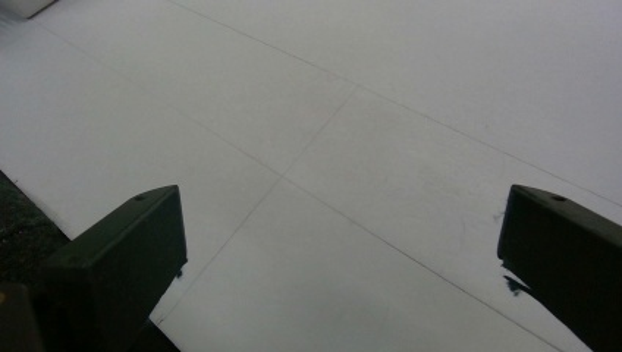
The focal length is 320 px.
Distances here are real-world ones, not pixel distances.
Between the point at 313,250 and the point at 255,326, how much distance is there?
0.050 metres

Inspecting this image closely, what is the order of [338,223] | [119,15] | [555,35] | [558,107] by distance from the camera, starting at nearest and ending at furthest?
[338,223] < [558,107] < [555,35] < [119,15]

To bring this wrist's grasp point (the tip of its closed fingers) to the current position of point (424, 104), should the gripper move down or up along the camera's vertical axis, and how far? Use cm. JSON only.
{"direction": "up", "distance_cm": 5.7}

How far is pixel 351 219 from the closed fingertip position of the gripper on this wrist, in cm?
8.1

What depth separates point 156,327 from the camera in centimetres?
16.8

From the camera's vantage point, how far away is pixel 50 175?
221mm

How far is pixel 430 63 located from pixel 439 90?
0.027 metres

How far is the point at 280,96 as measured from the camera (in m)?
0.240

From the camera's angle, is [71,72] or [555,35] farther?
[71,72]

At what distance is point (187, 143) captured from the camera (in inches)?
8.88

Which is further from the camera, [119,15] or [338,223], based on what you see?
[119,15]

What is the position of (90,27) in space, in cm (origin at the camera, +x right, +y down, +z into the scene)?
(-20.9, -14.1, 30.0)

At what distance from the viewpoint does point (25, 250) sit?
17.9 centimetres

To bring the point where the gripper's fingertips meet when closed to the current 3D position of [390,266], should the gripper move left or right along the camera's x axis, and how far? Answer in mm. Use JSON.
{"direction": "right", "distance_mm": 35}

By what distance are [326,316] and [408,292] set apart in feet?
0.147

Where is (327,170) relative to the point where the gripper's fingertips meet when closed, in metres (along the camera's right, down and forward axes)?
(0.002, -0.010, 0.094)

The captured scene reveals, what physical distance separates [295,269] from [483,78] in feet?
0.631

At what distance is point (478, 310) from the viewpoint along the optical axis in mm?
160

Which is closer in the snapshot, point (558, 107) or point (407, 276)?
point (407, 276)

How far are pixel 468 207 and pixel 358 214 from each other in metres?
0.065

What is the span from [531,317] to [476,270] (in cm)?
3.2

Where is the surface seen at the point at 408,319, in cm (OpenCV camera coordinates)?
(5.0, 7.3, 16.1)

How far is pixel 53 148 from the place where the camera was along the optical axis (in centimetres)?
23.2

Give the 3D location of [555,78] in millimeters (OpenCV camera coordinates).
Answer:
(177, -70, 229)

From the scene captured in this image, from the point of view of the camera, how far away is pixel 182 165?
0.217 m

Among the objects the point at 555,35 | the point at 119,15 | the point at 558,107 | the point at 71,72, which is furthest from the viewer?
the point at 119,15

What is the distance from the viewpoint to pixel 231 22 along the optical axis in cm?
28.6
